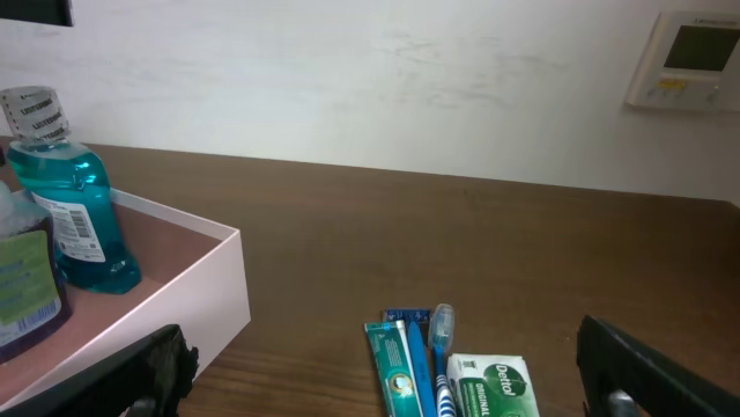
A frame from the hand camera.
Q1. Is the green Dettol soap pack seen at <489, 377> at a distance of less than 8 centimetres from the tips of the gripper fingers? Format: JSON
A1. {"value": false}

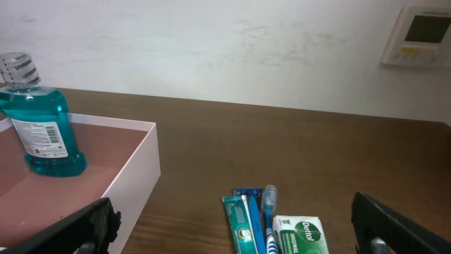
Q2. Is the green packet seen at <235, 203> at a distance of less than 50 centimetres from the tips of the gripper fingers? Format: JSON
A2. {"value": true}

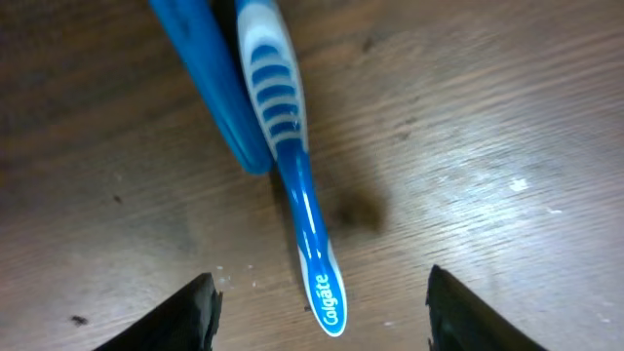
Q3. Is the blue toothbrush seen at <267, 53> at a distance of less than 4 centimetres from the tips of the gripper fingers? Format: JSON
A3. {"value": false}

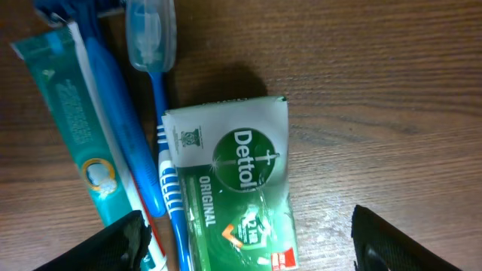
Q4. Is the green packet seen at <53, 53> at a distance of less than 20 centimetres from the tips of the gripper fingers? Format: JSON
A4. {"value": true}

